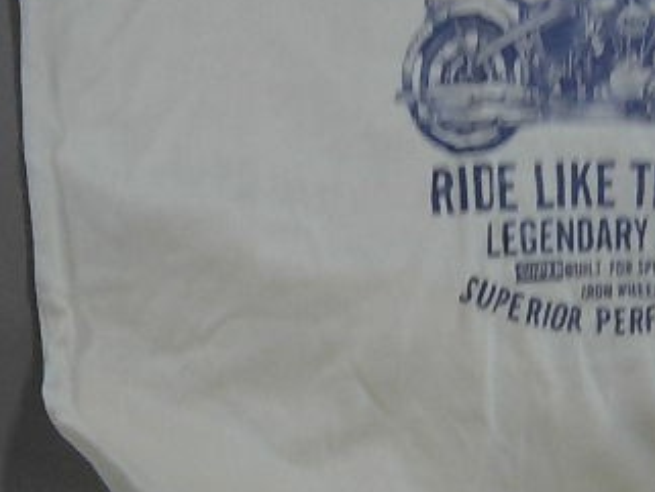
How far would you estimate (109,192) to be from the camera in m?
0.31

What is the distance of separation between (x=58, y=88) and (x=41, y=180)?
0.099 feet

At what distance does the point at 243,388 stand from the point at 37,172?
0.10 meters

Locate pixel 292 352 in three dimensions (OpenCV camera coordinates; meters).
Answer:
(-0.012, 0.036, 0.323)

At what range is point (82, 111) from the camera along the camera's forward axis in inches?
12.10

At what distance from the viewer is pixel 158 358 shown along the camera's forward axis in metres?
0.31

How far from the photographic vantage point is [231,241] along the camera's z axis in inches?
12.54

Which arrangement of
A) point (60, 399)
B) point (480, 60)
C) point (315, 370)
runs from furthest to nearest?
1. point (480, 60)
2. point (315, 370)
3. point (60, 399)

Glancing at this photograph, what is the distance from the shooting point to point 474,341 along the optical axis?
13.45 inches

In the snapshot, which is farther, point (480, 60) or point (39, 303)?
point (480, 60)

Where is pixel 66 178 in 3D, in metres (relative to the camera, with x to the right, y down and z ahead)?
(-0.085, -0.022, 0.305)

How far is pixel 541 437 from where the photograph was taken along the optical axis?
0.35 meters

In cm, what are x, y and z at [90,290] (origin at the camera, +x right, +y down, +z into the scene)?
(-7.7, 1.5, 30.6)

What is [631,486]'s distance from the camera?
358 mm

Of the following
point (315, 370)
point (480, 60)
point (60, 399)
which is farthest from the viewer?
point (480, 60)

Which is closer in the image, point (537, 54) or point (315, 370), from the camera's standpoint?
point (315, 370)

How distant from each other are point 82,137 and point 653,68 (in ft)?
0.70

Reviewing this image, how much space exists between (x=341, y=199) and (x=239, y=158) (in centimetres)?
3.8

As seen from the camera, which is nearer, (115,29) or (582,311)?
(115,29)

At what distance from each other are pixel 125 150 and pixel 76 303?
0.172 feet

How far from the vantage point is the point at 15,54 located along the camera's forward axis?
0.30 metres

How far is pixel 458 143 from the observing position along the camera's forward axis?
0.34 metres

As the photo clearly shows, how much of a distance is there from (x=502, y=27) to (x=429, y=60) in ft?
0.10
